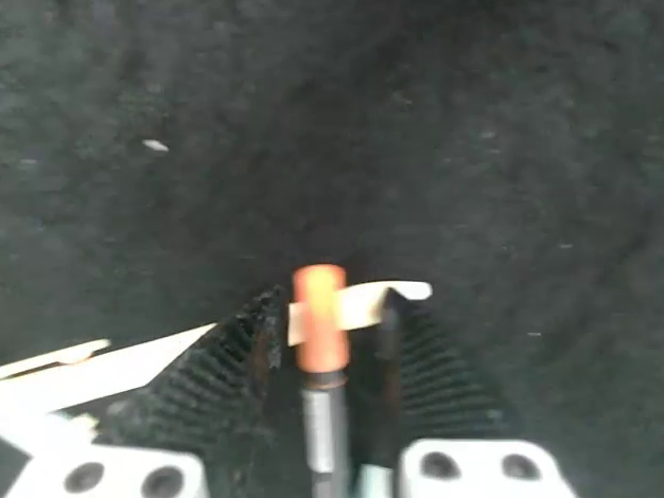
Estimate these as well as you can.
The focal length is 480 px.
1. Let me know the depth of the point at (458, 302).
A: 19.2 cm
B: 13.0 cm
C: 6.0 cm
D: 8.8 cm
B: 13.0 cm
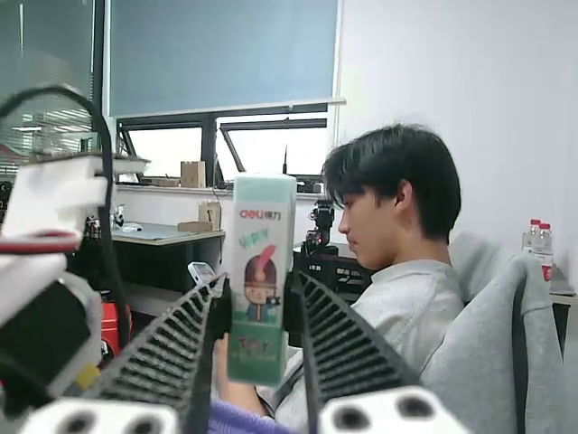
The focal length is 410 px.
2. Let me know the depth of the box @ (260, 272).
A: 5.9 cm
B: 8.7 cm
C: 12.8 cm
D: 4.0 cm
C: 12.8 cm
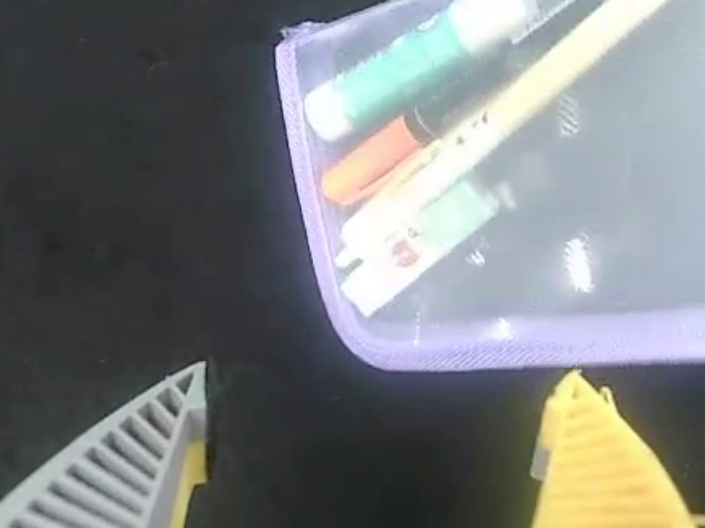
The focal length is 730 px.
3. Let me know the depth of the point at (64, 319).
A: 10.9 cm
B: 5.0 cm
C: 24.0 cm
C: 24.0 cm
